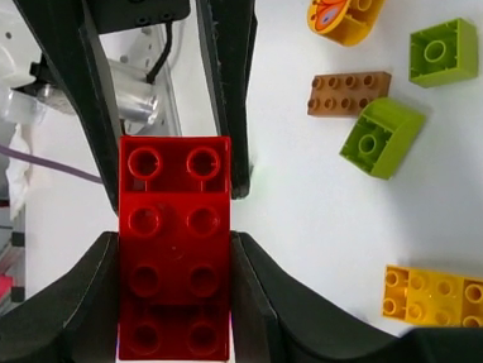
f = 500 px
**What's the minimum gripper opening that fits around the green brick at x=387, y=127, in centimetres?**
3.7

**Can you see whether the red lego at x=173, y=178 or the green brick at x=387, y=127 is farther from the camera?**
green brick

